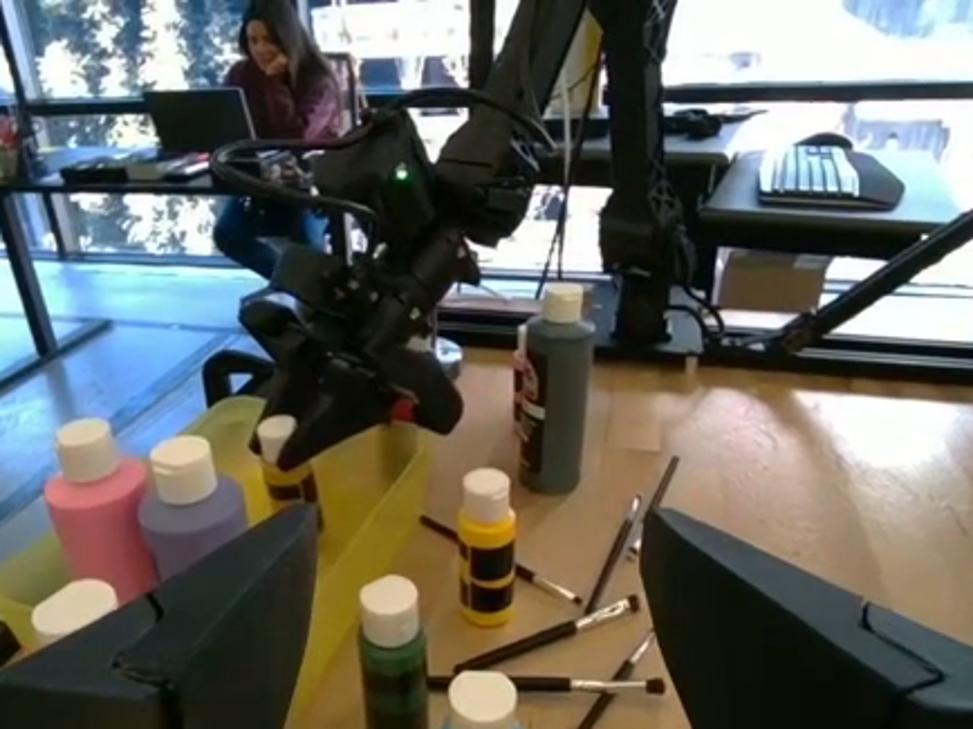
<question>If I drag the white cap @ (480, 687) straight away from the grey squeeze bottle @ (191, 508), which way does it move in the image, left or right?
Options: left | right</question>
<answer>right</answer>
<question>If you index the photo as a matrix with rows counted from the top, does the white cap @ (480, 687) sit in a later row than the grey squeeze bottle @ (191, 508)?
Options: yes | no</question>
<answer>yes</answer>
<question>In the camera image, which one lacks the other on its right side: the grey squeeze bottle @ (191, 508) or the small paint bottle @ (391, 635)?
Options: the grey squeeze bottle | the small paint bottle</question>
<answer>the small paint bottle</answer>
<question>If you scatter-plot the objects' pixel coordinates on matplotlib's default y-up axes without inverting them, which of the grey squeeze bottle @ (191, 508) or the small paint bottle @ (391, 635) is plotted higher?
Options: the small paint bottle | the grey squeeze bottle</question>
<answer>the small paint bottle</answer>
